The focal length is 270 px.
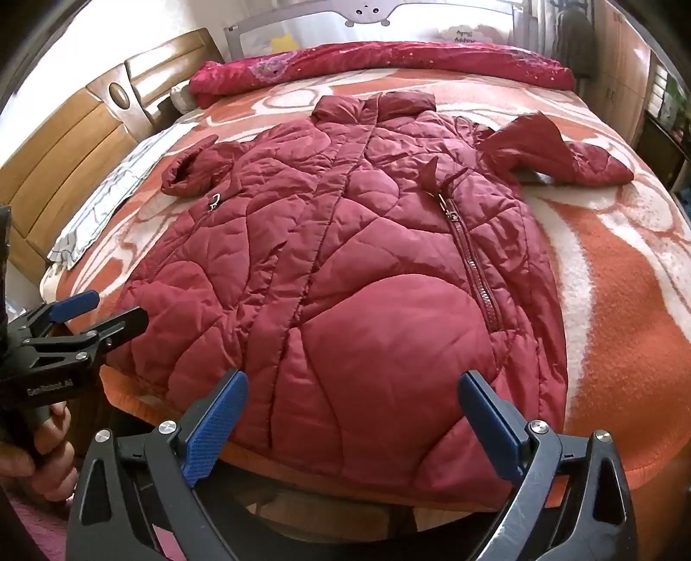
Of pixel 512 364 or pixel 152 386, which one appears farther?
pixel 152 386

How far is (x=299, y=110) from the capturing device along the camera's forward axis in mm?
587

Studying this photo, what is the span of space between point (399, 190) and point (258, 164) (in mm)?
231

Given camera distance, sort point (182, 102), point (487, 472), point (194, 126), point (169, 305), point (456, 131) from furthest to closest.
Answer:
point (182, 102) > point (194, 126) > point (456, 131) > point (169, 305) > point (487, 472)

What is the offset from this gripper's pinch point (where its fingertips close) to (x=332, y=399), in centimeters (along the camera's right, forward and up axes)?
(-1.3, 4.1, -3.4)

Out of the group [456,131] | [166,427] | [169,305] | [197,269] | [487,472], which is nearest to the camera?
[166,427]

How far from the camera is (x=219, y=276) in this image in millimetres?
248

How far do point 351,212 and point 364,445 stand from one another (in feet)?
0.692

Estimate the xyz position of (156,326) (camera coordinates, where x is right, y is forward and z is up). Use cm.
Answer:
(-19.8, 21.8, -3.1)

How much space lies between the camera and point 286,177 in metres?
0.317

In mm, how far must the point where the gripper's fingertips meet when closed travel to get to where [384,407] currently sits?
46

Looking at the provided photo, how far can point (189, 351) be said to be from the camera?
209 mm

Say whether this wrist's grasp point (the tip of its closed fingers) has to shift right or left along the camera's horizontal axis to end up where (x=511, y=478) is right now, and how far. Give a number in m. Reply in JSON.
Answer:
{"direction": "right", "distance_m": 0.049}

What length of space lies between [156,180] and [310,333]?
753 millimetres

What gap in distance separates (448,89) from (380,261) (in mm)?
704

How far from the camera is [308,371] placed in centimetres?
18.5

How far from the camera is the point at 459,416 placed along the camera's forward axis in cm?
14.6

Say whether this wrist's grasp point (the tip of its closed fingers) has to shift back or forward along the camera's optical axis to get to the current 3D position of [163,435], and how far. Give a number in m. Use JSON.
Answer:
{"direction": "back", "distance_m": 0.069}

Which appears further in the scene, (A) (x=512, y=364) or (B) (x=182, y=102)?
(B) (x=182, y=102)

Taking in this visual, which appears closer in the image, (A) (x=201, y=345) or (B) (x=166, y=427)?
(B) (x=166, y=427)

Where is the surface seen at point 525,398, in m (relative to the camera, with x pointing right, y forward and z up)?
(0.110, 0.132, -0.064)

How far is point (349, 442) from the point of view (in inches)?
6.28

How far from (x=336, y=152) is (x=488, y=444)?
1.305 feet

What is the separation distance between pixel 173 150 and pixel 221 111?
28.8 centimetres

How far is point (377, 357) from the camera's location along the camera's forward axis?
165 mm

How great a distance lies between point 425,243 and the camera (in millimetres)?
224

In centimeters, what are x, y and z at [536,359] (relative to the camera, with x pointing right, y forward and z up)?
(12.8, 14.7, -4.3)
